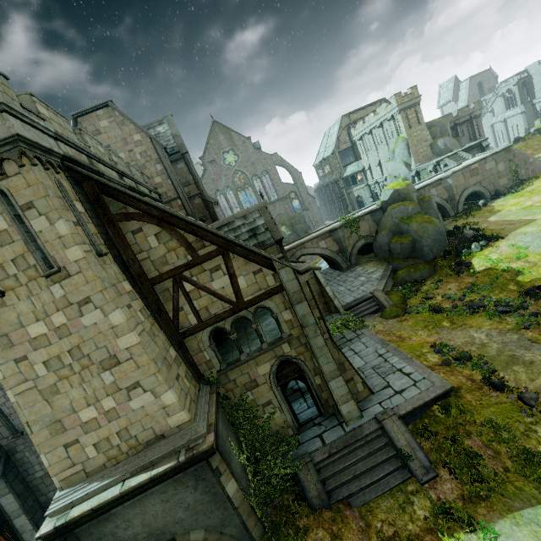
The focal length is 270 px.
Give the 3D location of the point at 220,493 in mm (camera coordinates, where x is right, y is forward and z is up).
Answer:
(-1601, 8609, -7089)

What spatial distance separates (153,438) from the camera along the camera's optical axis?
8.41 meters

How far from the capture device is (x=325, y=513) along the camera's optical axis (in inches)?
373

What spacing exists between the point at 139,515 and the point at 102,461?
198 cm

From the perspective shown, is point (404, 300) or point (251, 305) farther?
point (404, 300)

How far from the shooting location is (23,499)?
12.0 metres

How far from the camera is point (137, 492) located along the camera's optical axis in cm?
794

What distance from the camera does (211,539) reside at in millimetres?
8766

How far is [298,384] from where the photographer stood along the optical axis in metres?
15.3

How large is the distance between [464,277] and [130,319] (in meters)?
22.5

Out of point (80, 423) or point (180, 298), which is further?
point (180, 298)

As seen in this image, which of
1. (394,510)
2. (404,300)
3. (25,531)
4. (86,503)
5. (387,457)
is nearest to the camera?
(86,503)

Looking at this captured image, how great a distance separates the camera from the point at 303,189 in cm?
6166

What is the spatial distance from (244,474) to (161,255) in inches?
350

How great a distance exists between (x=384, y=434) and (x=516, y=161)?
127 feet

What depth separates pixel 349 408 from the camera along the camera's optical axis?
11.5 metres

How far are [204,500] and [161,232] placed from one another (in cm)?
901

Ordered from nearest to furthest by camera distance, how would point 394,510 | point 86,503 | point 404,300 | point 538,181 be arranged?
point 86,503
point 394,510
point 404,300
point 538,181

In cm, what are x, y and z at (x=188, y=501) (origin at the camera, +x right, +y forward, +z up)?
(-258, 846, -723)

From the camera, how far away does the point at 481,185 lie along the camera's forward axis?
3175 cm

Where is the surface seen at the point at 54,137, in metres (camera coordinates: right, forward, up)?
(-6.86, 8.59, 4.23)

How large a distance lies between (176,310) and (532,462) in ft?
42.7

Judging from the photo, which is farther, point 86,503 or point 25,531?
point 25,531
